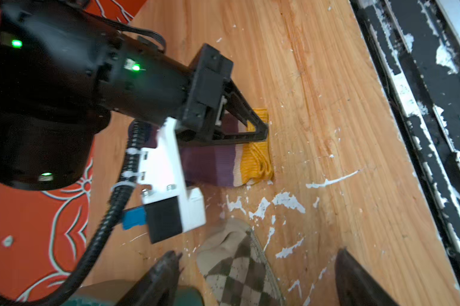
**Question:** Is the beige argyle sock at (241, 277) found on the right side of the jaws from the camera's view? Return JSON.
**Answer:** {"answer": false}

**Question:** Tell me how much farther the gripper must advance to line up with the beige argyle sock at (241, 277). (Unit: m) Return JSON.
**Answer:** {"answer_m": 0.076}

